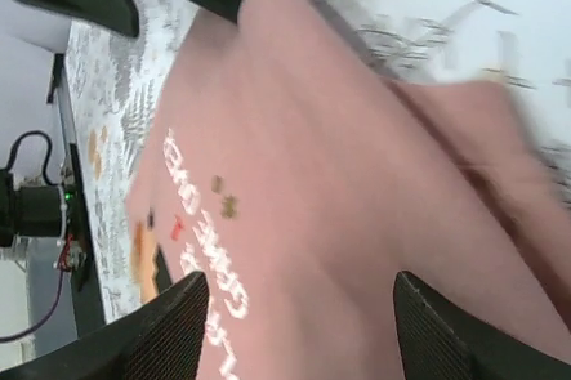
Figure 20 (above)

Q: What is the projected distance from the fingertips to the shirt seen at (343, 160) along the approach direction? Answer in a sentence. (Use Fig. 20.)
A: The axial distance from the jaws to the shirt seen at (343, 160) is 3.9 centimeters.
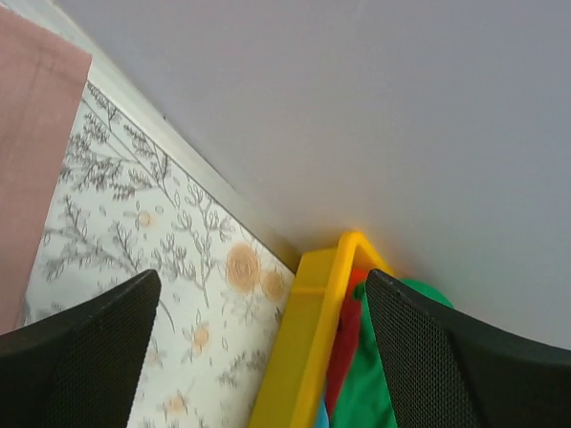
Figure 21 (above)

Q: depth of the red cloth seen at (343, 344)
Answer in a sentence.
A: The image puts the red cloth seen at (343, 344) at a depth of 27.3 centimeters.
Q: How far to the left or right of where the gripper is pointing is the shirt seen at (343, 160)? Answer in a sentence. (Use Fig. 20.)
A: Measured sideways from the fingers, the position of the shirt seen at (343, 160) is 1.4 centimeters to the right.
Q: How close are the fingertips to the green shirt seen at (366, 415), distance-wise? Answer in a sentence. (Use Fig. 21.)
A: The straight-line distance between the gripper tips and the green shirt seen at (366, 415) is 18.8 centimeters.
